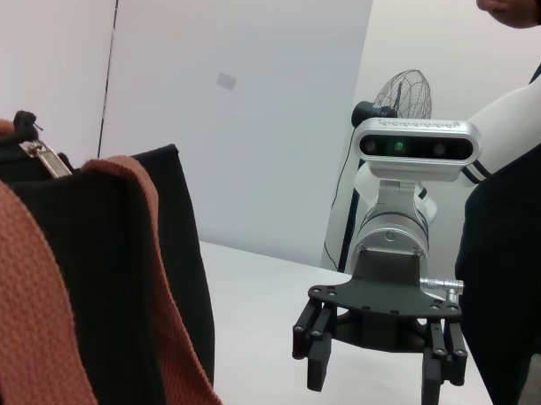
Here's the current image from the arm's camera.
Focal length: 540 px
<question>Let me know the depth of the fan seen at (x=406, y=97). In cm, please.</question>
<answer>199.7</answer>
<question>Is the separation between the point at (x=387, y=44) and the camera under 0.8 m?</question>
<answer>no</answer>
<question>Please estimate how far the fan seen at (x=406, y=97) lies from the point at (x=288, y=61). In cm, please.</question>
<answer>124.8</answer>
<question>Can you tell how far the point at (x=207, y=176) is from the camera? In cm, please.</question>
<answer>90.5</answer>
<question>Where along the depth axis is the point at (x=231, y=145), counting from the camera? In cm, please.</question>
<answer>89.0</answer>
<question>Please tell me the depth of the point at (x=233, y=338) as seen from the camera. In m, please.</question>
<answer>0.571</answer>
